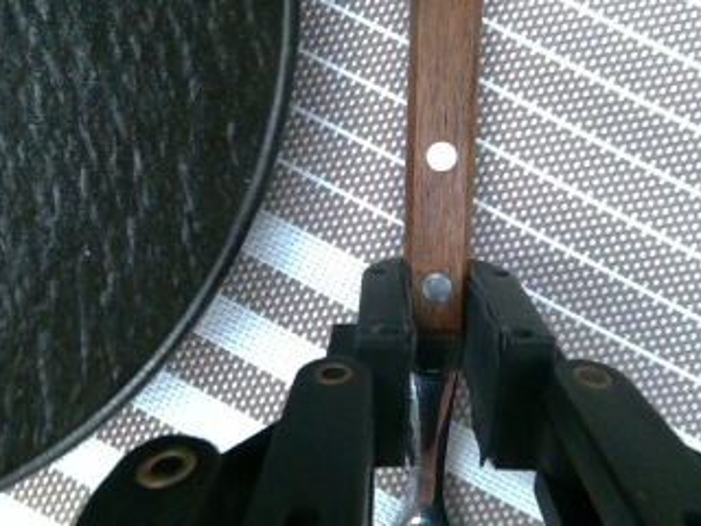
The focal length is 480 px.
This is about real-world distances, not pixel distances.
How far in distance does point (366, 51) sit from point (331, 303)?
0.06 metres

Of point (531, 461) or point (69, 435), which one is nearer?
point (531, 461)

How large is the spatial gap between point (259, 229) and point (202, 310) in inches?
1.14

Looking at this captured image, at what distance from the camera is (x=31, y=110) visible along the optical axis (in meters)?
0.11

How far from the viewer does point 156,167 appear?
10.3 cm

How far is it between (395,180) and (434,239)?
32 mm

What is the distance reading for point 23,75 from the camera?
0.11 metres

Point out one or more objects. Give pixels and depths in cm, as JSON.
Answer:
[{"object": "wooden handle", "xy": [445, 132], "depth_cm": 8.1}, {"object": "plate", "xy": [66, 220], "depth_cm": 10.9}]

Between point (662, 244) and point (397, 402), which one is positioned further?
point (662, 244)

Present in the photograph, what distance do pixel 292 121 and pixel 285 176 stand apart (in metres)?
0.01

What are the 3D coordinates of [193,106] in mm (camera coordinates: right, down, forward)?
(-32, -32, 100)

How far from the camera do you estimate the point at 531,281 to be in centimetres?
11.0

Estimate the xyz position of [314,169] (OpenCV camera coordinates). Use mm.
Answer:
(-8, -22, 115)

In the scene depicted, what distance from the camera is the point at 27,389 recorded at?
0.338ft

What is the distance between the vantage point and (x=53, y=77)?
0.11 meters

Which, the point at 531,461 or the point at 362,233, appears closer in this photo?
the point at 531,461

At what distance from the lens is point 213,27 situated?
99mm

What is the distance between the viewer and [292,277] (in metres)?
0.12
